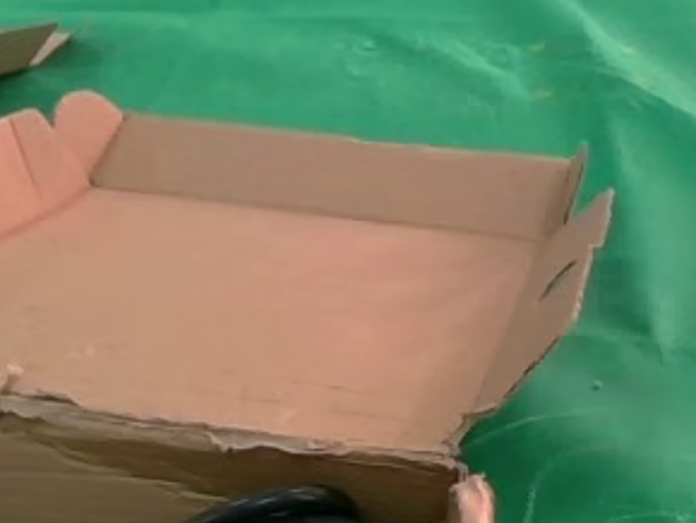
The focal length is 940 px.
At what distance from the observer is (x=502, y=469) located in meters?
0.320

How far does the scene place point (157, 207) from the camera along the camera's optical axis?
0.455m

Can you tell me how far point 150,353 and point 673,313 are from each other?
202 millimetres

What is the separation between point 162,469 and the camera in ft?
0.978

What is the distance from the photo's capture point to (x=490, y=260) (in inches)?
15.49

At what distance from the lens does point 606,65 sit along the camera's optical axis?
0.547 meters

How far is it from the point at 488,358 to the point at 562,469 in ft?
0.148

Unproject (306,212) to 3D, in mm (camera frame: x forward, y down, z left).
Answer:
(442, -23, 18)

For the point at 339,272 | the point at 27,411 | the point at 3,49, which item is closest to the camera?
the point at 27,411

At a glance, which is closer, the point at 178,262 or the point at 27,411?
the point at 27,411

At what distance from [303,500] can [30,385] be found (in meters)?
0.102

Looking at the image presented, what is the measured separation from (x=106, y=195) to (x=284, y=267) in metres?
0.123

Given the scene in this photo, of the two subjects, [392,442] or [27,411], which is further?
[27,411]

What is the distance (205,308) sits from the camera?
1.210 ft

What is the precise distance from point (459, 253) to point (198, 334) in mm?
116

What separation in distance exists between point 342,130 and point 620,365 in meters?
0.222

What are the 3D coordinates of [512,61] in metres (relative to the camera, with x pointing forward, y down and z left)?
(0.564, -0.123, -0.101)

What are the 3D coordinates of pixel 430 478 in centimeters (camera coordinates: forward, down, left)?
(27.3, 6.2, -2.4)

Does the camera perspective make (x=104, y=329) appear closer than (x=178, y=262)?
Yes

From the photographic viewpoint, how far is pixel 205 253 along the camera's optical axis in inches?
16.17

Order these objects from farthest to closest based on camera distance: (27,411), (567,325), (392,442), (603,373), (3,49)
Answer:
1. (3,49)
2. (603,373)
3. (27,411)
4. (392,442)
5. (567,325)

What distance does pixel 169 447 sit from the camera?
29.4 cm

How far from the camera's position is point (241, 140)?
0.474 meters
